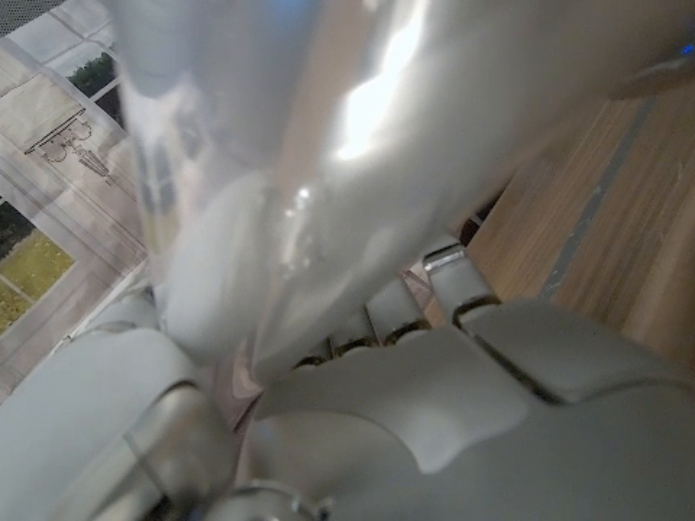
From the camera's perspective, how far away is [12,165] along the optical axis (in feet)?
1.342

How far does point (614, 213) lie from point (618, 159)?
96mm

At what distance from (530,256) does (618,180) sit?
0.292 ft

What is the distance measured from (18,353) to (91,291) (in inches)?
4.51

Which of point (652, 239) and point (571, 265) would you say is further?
point (571, 265)

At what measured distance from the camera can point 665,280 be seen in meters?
0.208

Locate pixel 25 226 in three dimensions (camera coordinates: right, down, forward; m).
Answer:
(-0.466, -0.046, 0.400)

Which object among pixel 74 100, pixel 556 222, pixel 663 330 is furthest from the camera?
pixel 74 100

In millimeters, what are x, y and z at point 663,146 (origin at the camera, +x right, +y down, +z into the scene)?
(253, -84, 309)

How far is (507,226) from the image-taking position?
48.9cm

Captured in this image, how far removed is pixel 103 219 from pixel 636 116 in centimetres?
68.2

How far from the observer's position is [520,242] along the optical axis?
414 millimetres

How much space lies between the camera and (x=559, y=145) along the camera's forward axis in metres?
0.554

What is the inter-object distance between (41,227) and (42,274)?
6.3cm

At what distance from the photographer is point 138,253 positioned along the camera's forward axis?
0.460 metres

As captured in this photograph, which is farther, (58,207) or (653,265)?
(58,207)

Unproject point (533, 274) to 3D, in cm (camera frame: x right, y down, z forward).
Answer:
(17.0, 1.3, 33.4)

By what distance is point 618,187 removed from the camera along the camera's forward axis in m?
0.322

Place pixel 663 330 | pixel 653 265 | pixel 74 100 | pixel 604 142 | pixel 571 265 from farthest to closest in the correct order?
pixel 74 100 > pixel 604 142 > pixel 571 265 > pixel 653 265 > pixel 663 330

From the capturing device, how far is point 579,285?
0.265 m

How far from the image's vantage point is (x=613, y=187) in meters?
0.329

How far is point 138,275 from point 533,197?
58.3cm

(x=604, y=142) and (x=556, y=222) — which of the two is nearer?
(x=556, y=222)
